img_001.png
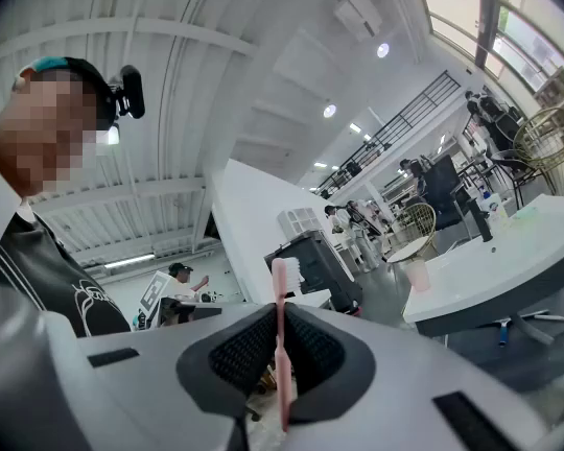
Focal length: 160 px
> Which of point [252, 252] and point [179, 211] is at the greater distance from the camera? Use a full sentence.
Of the two, point [252, 252] and point [179, 211], the farther is point [179, 211].
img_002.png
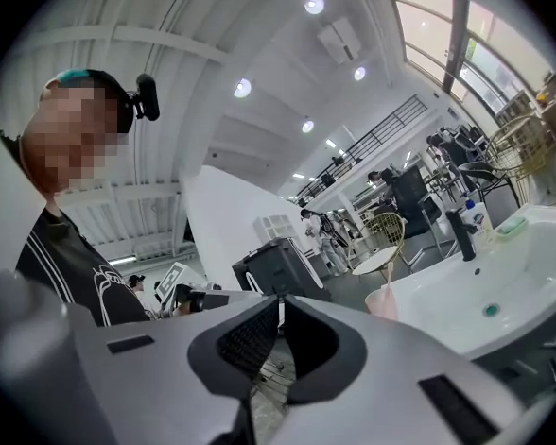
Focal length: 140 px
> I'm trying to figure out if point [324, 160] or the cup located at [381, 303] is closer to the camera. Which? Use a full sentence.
Between point [324, 160] and the cup located at [381, 303], the one that comes first in depth is the cup located at [381, 303].
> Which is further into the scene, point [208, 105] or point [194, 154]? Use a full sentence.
Between point [208, 105] and point [194, 154], the more distant from the lens is point [194, 154].
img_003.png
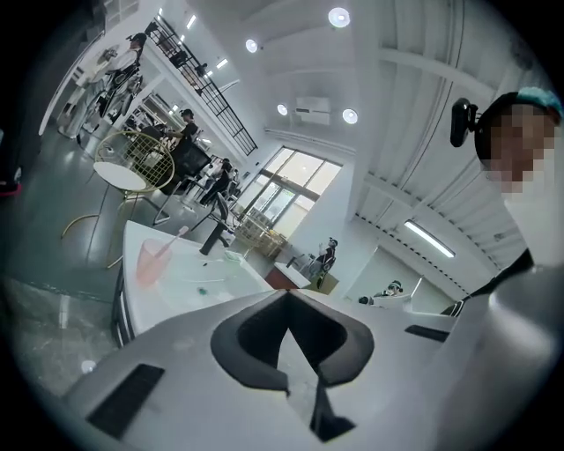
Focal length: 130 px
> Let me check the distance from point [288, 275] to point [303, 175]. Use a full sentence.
The estimated distance from point [303, 175] to point [288, 275] is 4.28 metres.
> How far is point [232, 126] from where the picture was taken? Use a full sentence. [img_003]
In camera coordinates, point [232, 126] has a depth of 4.39 metres.
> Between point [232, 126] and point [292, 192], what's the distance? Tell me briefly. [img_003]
Straight-line distance, point [232, 126] to point [292, 192]: 3.64 metres.
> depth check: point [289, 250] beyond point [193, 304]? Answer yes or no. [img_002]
Yes.
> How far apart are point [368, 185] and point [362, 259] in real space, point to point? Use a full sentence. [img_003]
The distance separating point [368, 185] and point [362, 259] is roughly 2.10 metres.
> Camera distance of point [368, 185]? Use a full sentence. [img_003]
Looking through the camera, point [368, 185] is about 2.04 metres away.
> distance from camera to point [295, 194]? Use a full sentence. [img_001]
The depth of point [295, 194] is 4.24 metres.
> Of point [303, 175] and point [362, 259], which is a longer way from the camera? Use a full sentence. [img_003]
Between point [303, 175] and point [362, 259], the more distant from the lens is point [303, 175].
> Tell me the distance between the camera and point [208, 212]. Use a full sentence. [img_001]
Looking through the camera, point [208, 212] is about 2.77 metres away.
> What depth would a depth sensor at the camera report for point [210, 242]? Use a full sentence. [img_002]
The camera sees point [210, 242] at a depth of 1.50 metres.
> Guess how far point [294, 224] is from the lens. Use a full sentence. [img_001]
In camera coordinates, point [294, 224] has a depth of 3.25 metres.
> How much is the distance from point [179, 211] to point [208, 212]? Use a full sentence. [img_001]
The distance from point [179, 211] to point [208, 212] is 0.62 metres.
